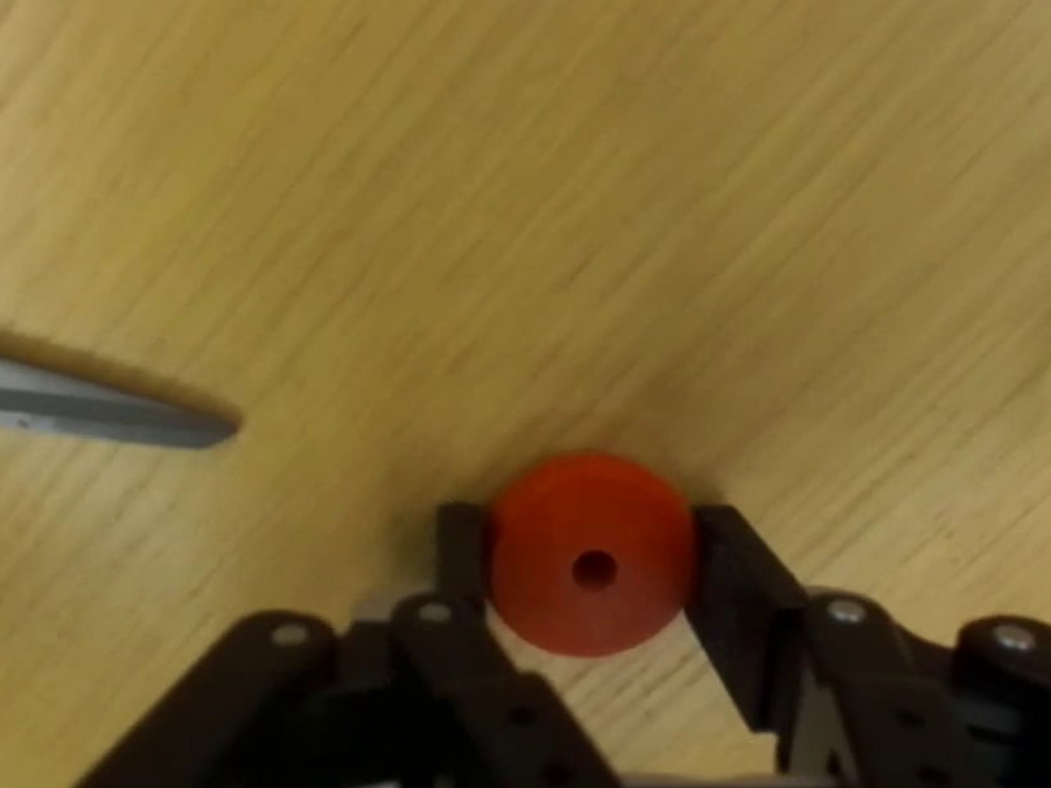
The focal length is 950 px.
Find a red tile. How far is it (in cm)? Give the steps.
Location: (594, 612)
Edge pixels: (591, 452), (591, 657)
Size in the image = 657 - 452 = 205 px
Actual size ≈ 3.6 cm
Depth = focal length · actual size / size in the image = 950 · 3.6 / 205 = 16.7 cm
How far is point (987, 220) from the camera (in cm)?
15.2
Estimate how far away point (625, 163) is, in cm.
14.7
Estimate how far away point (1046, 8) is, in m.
0.141
